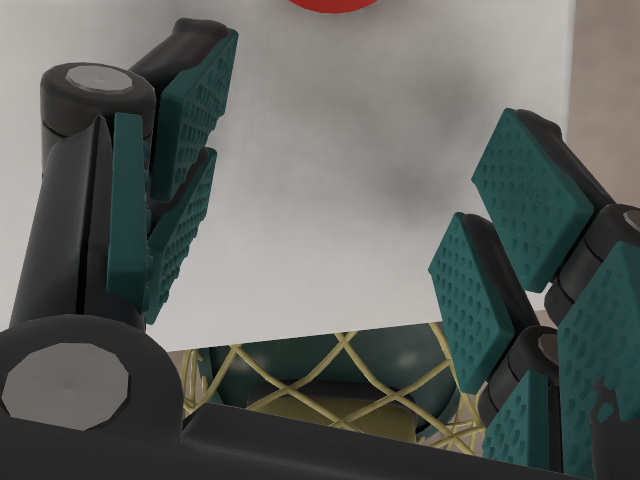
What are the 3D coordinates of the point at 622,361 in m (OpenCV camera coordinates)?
(0.037, 0.015, 0.067)

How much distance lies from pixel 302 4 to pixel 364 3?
15 millimetres

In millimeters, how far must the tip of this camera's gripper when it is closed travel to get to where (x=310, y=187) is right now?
39

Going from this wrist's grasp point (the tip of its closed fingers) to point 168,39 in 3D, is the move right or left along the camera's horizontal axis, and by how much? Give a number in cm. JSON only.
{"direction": "left", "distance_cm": 3.5}

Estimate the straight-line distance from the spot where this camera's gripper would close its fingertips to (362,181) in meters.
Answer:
0.037

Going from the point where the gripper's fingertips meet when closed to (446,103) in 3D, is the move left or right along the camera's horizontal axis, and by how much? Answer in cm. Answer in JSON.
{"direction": "right", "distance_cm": 2.9}

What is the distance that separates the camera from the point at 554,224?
99 millimetres

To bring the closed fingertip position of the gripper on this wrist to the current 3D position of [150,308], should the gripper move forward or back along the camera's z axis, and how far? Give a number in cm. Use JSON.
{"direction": "back", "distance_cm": 1.8}

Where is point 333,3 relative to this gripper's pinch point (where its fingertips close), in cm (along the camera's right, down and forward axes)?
(-0.3, -4.5, 0.1)

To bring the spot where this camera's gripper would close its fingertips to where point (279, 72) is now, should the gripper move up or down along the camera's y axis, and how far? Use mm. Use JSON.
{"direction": "up", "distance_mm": 34}

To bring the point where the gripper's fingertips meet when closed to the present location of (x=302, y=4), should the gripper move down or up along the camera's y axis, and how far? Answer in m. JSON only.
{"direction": "up", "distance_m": 0.044}

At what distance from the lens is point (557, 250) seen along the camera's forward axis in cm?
9.9

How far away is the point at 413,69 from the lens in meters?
0.146

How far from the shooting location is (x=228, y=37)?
11.8 cm

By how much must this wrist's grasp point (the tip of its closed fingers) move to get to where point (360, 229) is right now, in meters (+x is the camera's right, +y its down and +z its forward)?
(0.007, 0.008, 0.046)

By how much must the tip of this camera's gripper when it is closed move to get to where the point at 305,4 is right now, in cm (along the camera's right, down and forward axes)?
(-0.9, -4.4, 0.2)

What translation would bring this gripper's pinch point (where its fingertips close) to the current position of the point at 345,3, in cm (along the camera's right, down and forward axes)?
(0.0, -4.5, 0.1)

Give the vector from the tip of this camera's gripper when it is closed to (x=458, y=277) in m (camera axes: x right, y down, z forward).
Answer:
(0.028, 0.020, 0.006)
